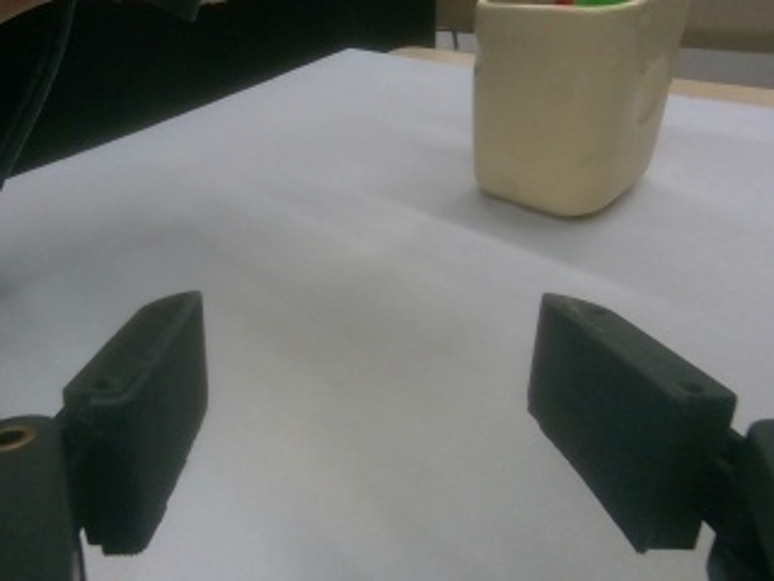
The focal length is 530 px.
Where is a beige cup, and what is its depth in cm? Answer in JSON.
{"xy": [576, 61], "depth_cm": 24.3}
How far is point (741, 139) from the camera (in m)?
0.342
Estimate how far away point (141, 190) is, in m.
0.419
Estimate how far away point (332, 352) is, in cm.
24.6
